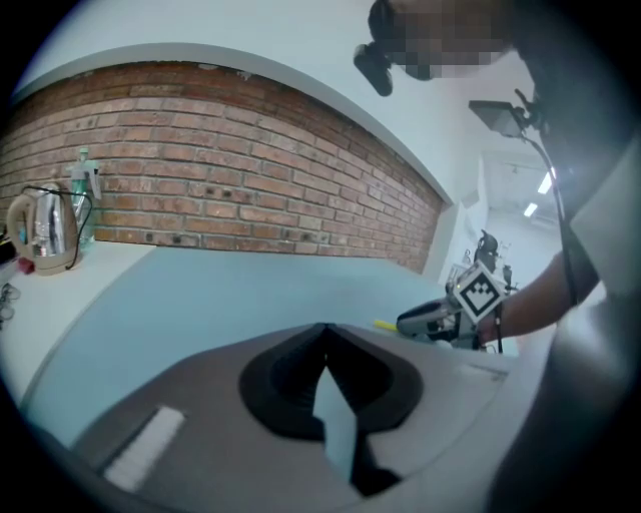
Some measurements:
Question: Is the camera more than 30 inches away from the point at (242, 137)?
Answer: No.

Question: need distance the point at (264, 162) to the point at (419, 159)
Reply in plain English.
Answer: The estimated distance from the point at (419, 159) to the point at (264, 162) is 32.1 inches.

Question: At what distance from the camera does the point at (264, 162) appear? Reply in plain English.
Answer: The camera sees the point at (264, 162) at a depth of 19.0 inches.

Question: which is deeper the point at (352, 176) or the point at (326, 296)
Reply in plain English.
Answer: In this photo, of the point at (352, 176) and the point at (326, 296), the more distant one is the point at (352, 176).

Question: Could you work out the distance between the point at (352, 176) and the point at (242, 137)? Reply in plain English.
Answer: distance from the point at (352, 176) to the point at (242, 137) is roughly 19.5 inches

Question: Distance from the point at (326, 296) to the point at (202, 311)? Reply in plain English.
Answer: The point at (326, 296) lies at a distance from the point at (202, 311) of about 10.9 inches.

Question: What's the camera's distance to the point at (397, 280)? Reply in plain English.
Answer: The picture puts the point at (397, 280) at a depth of 24.3 inches.

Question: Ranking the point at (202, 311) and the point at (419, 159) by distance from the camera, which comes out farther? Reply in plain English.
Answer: Seen from the camera, of the point at (202, 311) and the point at (419, 159) the further one is the point at (419, 159).

